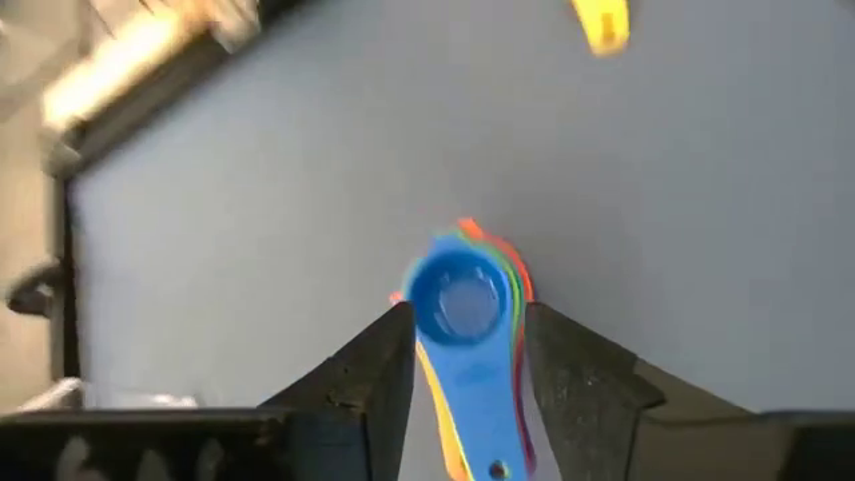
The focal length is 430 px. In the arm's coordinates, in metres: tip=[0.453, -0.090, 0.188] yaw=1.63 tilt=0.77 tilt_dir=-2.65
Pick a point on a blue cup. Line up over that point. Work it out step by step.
Blue cup: at (461, 297)
Where the gripper would land: (561, 365)
Offset right in the picture ≈ -0.049 m
Offset up in the picture ≈ 0.039 m
Picture right, in the arm's axes = (cos(yaw), sin(yaw)) = (cos(1.63), sin(1.63)) = (-0.059, 0.998)
Picture up, in the arm's axes = (-sin(yaw), cos(yaw)) = (-0.998, -0.059)
Move = offset right × picture right + offset up × picture up = -0.049 × (-0.059, 0.998) + 0.039 × (-0.998, -0.059) = (-0.036, -0.051) m
Goal = tip + move = (0.453, -0.090) + (-0.036, -0.051) = (0.417, -0.141) m
Length of the move = √((-0.036)² + (-0.051)²) = 0.062 m
Lined up before moving (within 0.02 m)? 0.062 ≥ 0.02, so no
